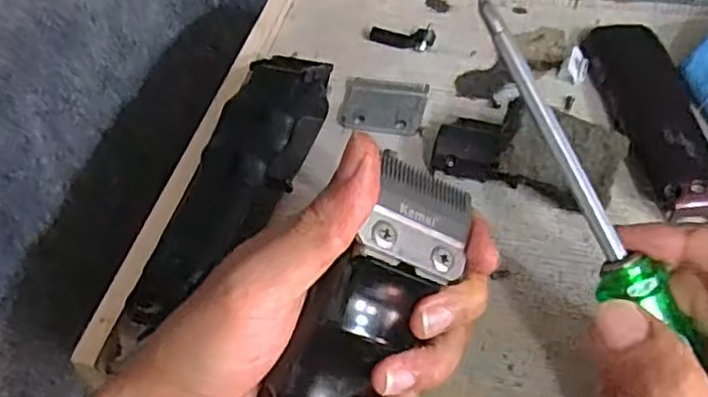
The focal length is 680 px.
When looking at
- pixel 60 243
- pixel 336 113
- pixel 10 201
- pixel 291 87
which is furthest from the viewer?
pixel 60 243

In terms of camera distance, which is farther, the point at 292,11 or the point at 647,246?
the point at 292,11

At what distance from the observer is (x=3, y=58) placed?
1.402ft

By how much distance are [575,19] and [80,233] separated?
15.23 inches

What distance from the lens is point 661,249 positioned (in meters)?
0.226

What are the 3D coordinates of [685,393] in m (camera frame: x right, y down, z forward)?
(0.096, 0.057, 0.199)

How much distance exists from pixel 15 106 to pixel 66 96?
5.0 centimetres

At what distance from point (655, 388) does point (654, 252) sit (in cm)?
4.7

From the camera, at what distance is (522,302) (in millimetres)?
313

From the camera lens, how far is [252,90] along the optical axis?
1.214 feet

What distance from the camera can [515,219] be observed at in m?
0.342

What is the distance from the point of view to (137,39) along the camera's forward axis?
0.568 m

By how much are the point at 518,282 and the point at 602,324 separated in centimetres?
9.9

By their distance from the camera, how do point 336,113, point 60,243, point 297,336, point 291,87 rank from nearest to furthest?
point 297,336, point 291,87, point 336,113, point 60,243

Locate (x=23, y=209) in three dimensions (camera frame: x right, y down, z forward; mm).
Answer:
(-223, 7, 463)

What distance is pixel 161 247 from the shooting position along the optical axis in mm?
326

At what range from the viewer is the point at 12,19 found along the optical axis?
43.2 cm

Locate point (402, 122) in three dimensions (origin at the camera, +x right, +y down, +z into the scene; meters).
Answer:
(0.028, -0.043, 0.389)

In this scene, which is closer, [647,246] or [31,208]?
[647,246]

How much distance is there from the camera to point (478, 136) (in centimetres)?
35.9

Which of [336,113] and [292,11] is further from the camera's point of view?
[292,11]
